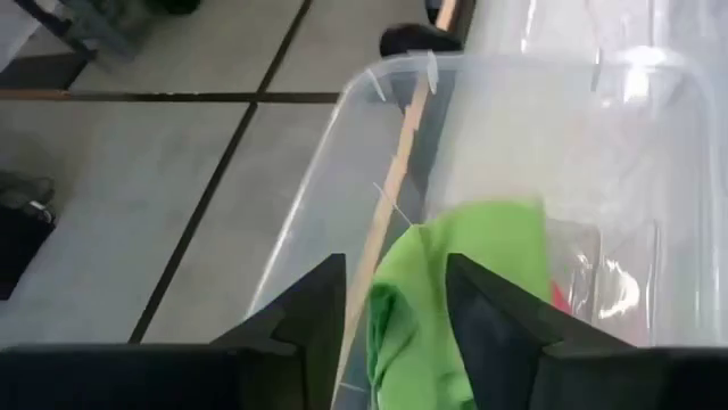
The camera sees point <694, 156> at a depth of 0.15 m.
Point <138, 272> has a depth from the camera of 1.73 m.
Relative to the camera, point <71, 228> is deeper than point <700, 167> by 1.94 m.
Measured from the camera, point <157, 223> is 1.83 m away.
